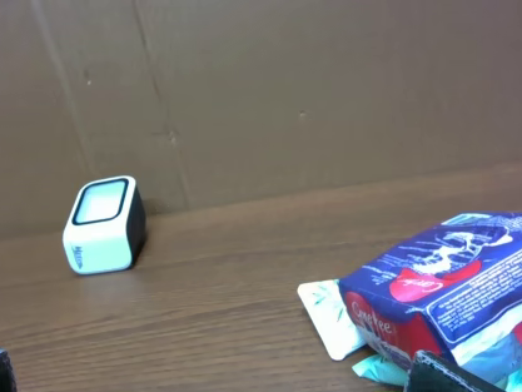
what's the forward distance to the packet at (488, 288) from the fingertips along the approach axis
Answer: 96 millimetres
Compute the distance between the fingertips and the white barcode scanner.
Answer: 441 millimetres
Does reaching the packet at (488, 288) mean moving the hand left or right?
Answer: right
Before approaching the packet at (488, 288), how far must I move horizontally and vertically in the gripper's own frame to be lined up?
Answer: 137 millimetres right / 40 millimetres down
